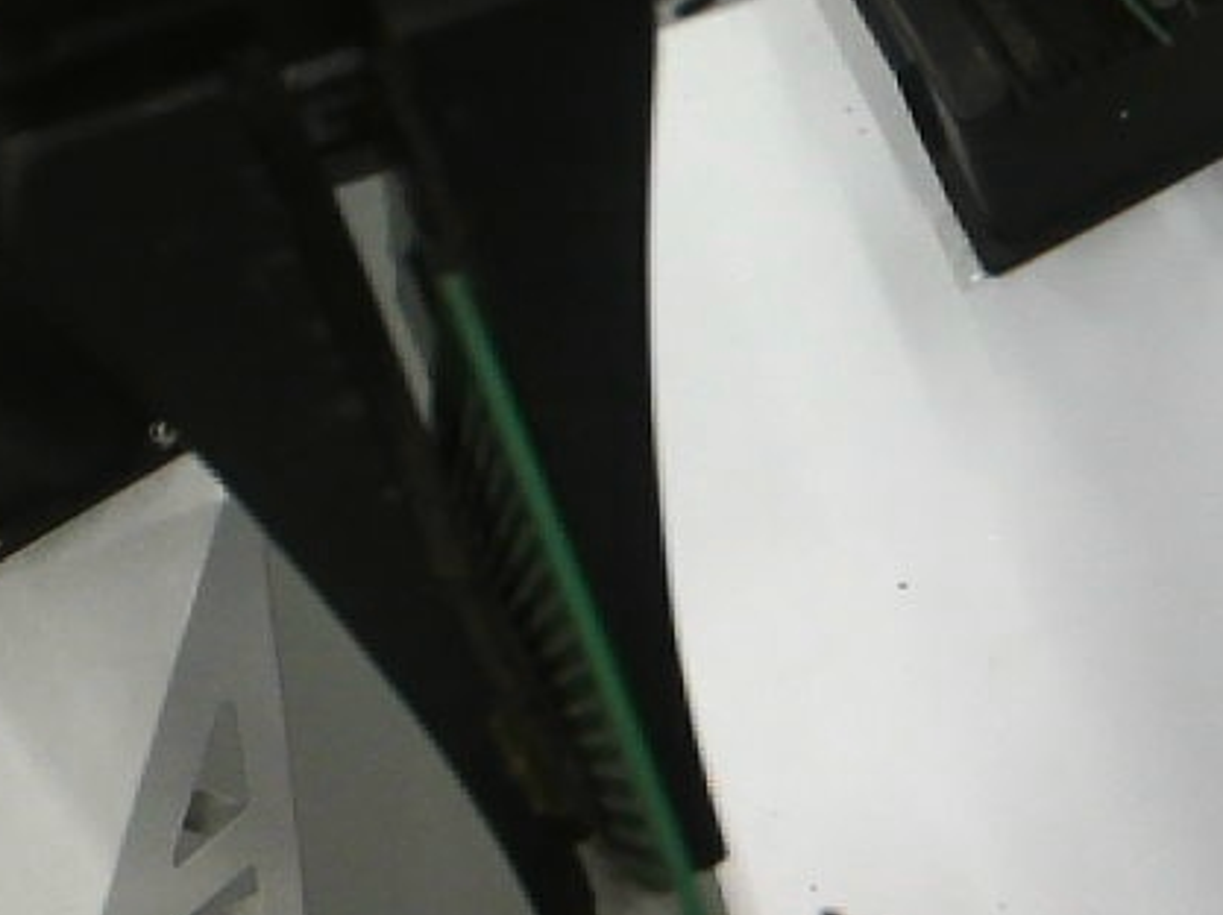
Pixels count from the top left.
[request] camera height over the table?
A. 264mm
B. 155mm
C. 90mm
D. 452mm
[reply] A
